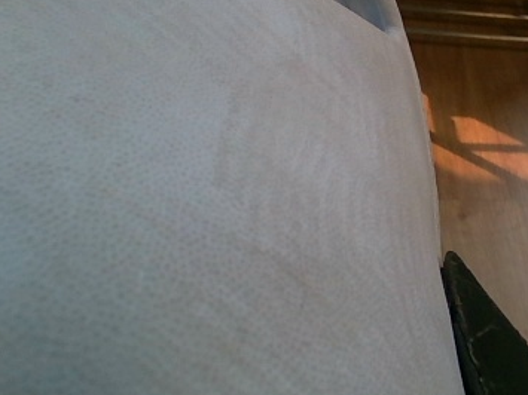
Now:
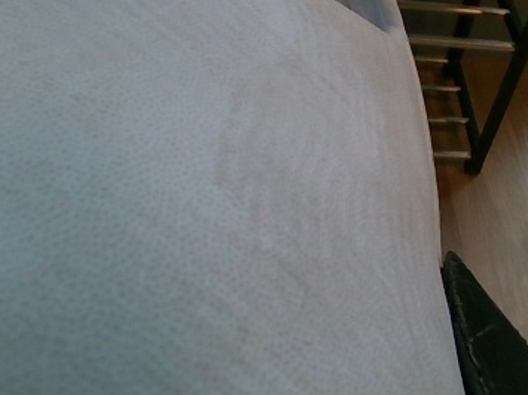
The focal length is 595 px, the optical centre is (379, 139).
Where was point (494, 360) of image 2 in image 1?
on the gripper
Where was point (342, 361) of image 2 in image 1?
moved
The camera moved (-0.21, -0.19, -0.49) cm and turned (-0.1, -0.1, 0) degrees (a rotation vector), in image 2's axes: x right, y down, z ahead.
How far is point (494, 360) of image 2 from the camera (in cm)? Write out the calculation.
In image 1: it moves with the camera, so can't triangulate
Estimated depth ≈ 7.1 cm
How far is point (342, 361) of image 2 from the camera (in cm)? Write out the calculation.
In image 1: it moved, so can't triangulate
Estimated depth ≈ 6.2 cm
